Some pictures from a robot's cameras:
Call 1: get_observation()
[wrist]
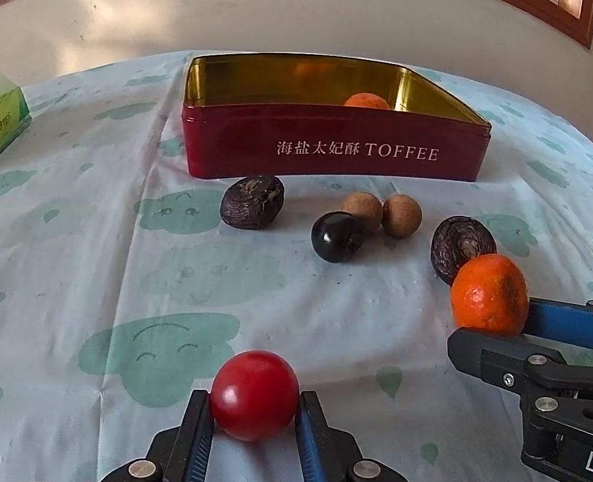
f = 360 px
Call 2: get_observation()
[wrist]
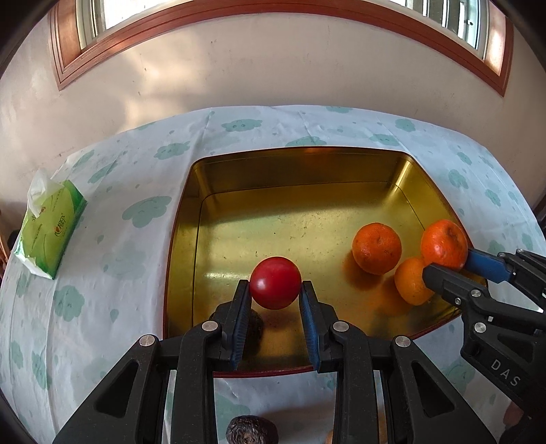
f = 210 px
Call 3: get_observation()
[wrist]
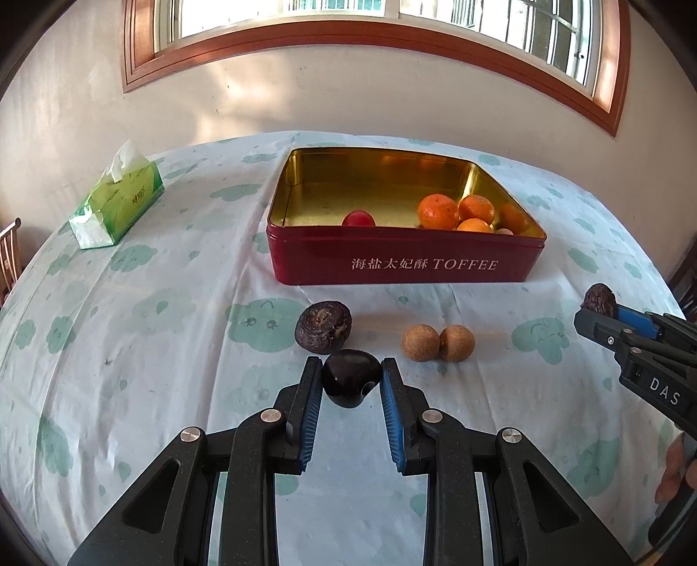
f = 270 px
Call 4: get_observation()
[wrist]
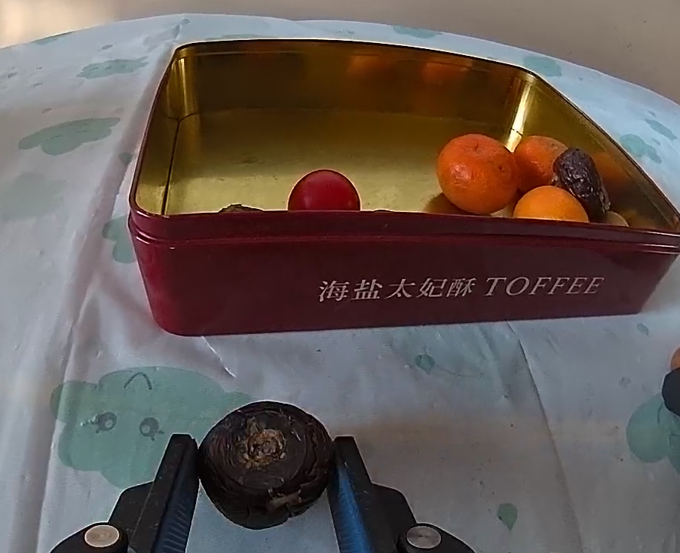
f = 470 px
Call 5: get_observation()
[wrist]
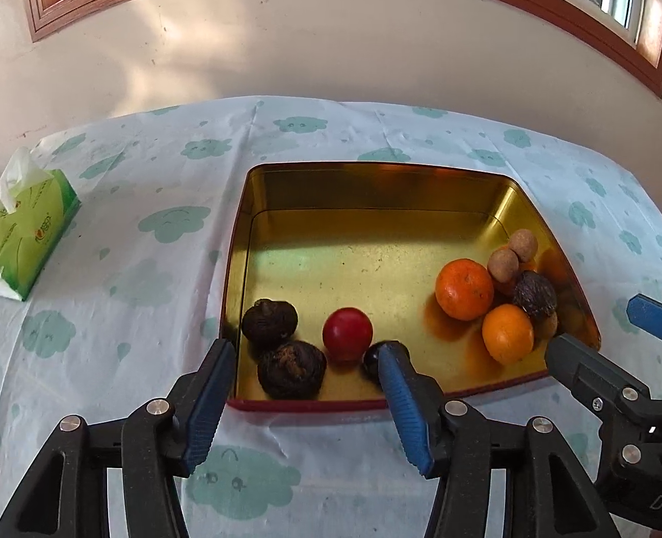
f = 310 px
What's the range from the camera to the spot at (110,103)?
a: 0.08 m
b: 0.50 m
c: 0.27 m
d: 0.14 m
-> b
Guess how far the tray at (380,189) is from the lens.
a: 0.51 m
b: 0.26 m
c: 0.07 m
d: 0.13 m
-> b
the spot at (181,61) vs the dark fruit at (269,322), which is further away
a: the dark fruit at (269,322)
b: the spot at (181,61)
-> b
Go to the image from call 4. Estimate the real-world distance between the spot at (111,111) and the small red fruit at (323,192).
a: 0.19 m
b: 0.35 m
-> a
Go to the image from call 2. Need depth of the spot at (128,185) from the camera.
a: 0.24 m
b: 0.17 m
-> a
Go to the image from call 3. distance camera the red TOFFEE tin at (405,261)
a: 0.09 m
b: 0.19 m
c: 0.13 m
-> b
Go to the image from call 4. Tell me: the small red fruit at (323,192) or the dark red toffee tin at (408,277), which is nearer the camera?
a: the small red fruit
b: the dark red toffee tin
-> b
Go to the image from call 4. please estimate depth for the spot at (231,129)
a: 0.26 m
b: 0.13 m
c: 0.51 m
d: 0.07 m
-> a
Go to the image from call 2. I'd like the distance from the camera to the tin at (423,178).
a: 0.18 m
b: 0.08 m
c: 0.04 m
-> a
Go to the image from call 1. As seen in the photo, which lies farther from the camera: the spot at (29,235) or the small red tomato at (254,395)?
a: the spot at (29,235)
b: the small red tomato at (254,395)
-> a
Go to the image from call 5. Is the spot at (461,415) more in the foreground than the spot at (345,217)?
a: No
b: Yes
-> b
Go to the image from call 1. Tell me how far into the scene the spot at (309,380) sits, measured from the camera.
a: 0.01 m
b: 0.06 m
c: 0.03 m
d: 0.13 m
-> d
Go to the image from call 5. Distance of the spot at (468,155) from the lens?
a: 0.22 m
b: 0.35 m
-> b
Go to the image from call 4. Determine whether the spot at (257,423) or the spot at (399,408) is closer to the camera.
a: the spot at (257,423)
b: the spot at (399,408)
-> a
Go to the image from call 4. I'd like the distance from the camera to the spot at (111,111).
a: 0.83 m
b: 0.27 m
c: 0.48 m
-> b
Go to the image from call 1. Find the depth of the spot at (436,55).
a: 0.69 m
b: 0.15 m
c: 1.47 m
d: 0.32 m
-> a
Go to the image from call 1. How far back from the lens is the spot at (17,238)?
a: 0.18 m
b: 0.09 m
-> a
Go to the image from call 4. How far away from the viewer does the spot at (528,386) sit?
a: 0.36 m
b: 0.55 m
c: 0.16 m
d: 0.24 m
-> c
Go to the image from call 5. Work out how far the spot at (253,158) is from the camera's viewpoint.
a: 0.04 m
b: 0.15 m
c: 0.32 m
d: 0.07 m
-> c
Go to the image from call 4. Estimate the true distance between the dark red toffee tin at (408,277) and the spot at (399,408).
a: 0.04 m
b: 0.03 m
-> a
